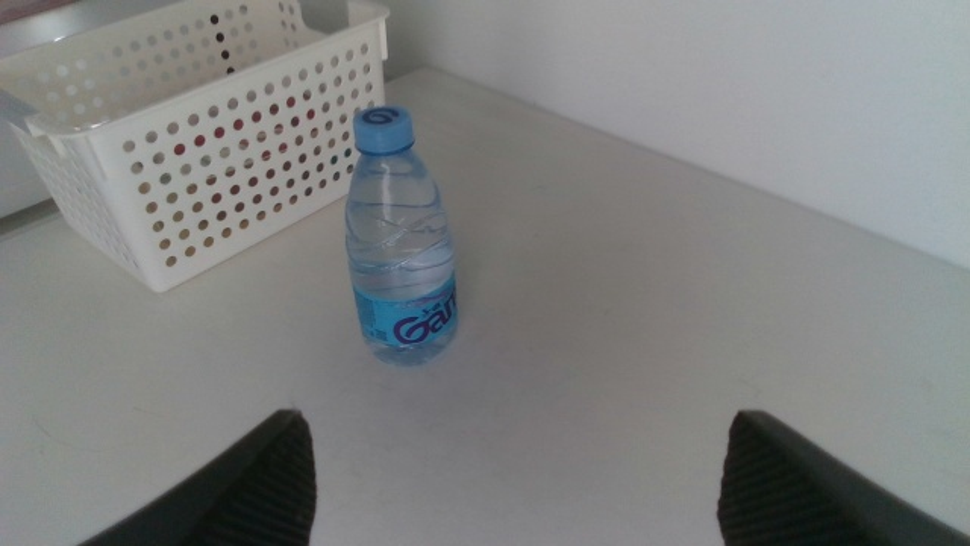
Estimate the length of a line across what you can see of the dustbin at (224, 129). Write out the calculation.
True span ≈ 26.8 cm
Endpoints: (45, 184), (382, 82)
Span in pixels = √((382 − 45)² + (184 − 82)²) = 352 px
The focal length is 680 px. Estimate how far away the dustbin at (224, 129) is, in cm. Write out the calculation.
Distance = focal length × true span ÷ span in pixels = 680 × 26.8 ÷ 352 = 51.8 cm
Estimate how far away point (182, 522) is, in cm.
8.0
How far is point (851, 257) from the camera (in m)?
0.528
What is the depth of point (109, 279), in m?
0.538
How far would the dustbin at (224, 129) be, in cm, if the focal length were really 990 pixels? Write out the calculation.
Distance = focal length × true span ÷ span in pixels = 990 × 26.8 ÷ 352 = 75.4 cm
